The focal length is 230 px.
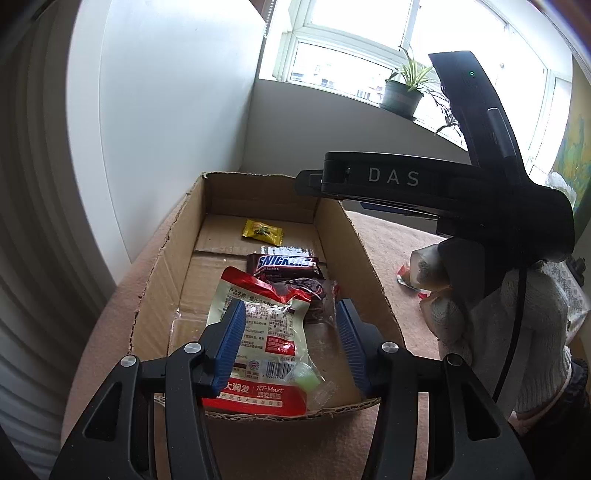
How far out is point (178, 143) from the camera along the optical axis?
0.277 meters

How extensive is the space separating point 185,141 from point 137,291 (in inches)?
9.28

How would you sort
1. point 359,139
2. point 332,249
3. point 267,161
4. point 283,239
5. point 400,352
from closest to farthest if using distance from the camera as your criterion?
point 400,352
point 332,249
point 283,239
point 359,139
point 267,161

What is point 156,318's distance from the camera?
132mm

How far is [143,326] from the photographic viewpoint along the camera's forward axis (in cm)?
11.0

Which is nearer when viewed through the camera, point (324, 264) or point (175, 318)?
point (175, 318)

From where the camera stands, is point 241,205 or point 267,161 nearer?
point 241,205

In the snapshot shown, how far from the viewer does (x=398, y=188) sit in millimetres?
78

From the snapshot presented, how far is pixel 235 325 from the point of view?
9.8 centimetres

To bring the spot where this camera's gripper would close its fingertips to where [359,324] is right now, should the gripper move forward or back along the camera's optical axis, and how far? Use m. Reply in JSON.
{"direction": "back", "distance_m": 0.038}

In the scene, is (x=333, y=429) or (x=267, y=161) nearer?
(x=333, y=429)

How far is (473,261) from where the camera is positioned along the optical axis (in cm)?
7.4

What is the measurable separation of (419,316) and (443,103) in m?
0.643

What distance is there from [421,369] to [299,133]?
2.445 ft

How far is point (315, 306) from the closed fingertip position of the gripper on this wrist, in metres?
0.058

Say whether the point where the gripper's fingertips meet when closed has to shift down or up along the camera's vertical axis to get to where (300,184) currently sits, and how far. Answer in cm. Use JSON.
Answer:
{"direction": "up", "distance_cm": 7.8}

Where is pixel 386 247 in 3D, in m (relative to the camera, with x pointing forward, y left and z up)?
(0.323, -0.144, -0.004)

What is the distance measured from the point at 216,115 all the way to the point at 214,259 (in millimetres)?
323

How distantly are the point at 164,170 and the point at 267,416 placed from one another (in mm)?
297

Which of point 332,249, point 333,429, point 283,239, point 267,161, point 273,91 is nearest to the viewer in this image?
point 333,429

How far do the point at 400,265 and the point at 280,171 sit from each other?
1.930ft

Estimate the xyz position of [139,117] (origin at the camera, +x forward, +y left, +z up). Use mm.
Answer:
(166, 155, 131)

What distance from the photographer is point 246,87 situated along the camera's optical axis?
517mm

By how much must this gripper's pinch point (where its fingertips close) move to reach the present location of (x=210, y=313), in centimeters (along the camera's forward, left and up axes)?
(1.4, 5.5, -1.2)

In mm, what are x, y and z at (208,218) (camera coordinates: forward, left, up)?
(284, 109, 36)

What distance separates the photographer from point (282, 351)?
0.457 ft

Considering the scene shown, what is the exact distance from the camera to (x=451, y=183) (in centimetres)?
6.6
